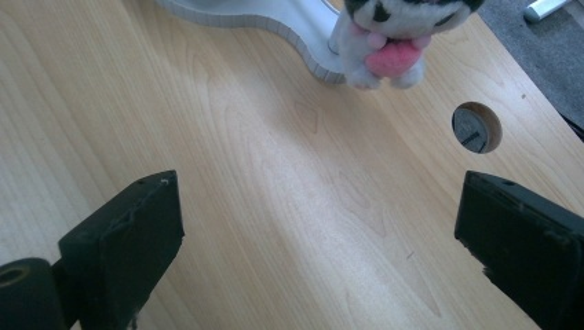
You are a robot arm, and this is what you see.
Question: What's the distance to point (272, 106) from the camera position?
Answer: Approximately 24.7 cm.

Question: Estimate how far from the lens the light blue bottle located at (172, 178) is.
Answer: I don't see the light blue bottle anywhere in the frame.

Question: What depth would a depth sensor at the camera report for the tabletop located at (262, 206)?
Answer: I'd estimate 22.7 cm.

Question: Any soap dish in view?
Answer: Nope.

